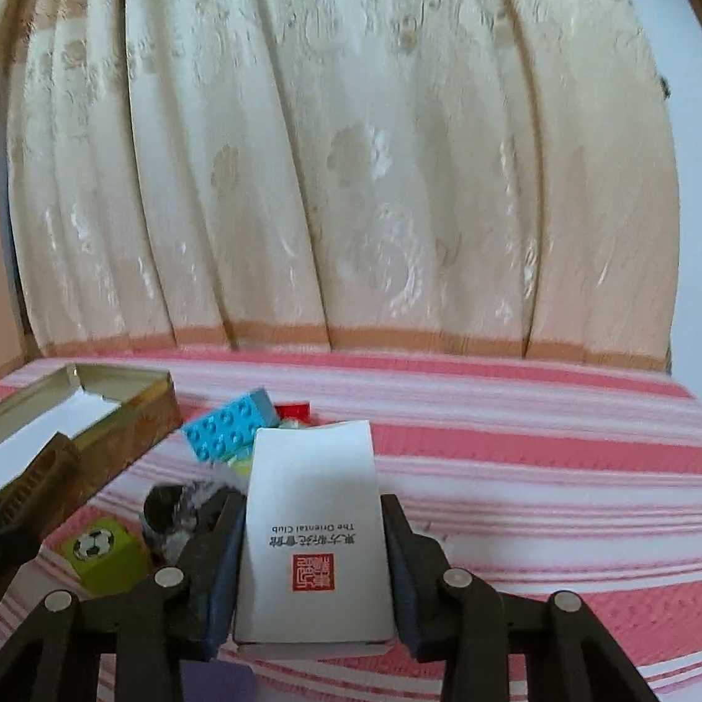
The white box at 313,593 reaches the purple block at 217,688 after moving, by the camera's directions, 3.8 centimeters to the left, 6.5 centimeters down and 2.9 centimeters forward.
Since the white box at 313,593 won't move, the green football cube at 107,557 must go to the right in the image to meet it.
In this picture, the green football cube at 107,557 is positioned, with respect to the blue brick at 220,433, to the left.
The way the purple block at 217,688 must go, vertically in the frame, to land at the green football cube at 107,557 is up.
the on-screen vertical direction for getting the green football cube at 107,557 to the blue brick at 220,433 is up
